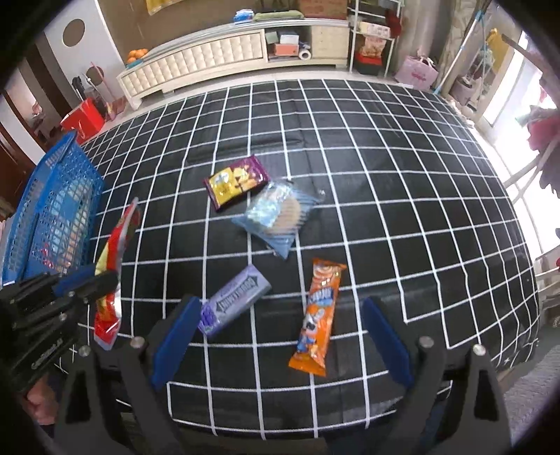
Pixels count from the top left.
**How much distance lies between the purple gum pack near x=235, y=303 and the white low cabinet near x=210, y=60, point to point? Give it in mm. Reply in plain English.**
Taking depth into account, the purple gum pack near x=235, y=303 and the white low cabinet near x=210, y=60 are 1622mm apart.

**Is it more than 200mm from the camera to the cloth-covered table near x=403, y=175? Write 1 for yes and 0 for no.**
1

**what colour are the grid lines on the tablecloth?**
white

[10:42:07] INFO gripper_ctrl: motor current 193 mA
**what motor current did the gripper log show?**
the log shows a motor current of 193 mA.

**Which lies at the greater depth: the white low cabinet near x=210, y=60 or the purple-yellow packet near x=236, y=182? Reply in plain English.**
Of the white low cabinet near x=210, y=60 and the purple-yellow packet near x=236, y=182, the more distant from the viewpoint is the white low cabinet.

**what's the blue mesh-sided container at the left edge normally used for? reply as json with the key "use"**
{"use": "holding or storing items"}

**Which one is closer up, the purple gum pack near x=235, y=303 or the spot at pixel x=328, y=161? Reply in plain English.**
Between the purple gum pack near x=235, y=303 and the spot at pixel x=328, y=161, the lens is nearest to the purple gum pack near x=235, y=303.

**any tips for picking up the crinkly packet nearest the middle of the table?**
grip it gently, don't crush it

